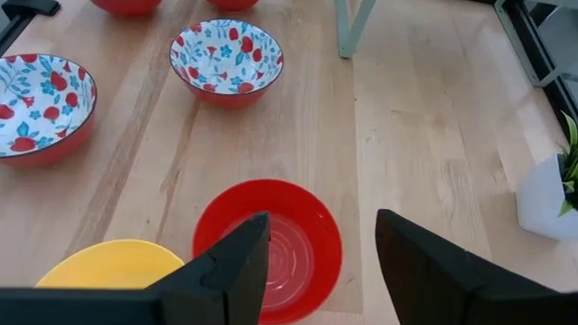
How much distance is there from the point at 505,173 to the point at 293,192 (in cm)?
27.9

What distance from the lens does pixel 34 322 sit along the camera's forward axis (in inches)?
1.36

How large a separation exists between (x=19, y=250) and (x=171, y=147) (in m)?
0.154

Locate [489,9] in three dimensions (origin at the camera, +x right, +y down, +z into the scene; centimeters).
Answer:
(36.8, -28.2, 59.3)

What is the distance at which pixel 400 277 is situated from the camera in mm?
85

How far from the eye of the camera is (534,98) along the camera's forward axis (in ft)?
1.558

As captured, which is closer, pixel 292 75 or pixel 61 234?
pixel 61 234

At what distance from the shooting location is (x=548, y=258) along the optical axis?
1.101ft

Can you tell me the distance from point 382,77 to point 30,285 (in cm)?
44.3

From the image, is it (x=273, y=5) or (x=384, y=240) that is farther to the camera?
(x=273, y=5)

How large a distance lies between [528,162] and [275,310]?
14.39 inches

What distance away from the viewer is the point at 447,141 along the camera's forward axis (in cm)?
40.3

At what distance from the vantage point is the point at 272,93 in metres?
0.401

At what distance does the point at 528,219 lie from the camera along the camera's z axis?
0.340m

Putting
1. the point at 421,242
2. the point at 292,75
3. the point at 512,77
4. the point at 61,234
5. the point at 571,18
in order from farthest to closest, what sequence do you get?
1. the point at 571,18
2. the point at 512,77
3. the point at 292,75
4. the point at 61,234
5. the point at 421,242

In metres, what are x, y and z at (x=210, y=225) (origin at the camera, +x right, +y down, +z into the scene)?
(-0.066, 0.053, 0.271)

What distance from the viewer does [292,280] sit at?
0.280 metres

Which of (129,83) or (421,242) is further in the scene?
(129,83)

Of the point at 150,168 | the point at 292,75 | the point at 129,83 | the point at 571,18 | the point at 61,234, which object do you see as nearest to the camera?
the point at 61,234

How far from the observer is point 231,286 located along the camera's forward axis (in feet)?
0.198

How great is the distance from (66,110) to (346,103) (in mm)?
312

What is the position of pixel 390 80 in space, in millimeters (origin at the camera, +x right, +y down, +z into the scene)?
(140, -113, 447)

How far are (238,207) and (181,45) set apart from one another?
19.6 cm
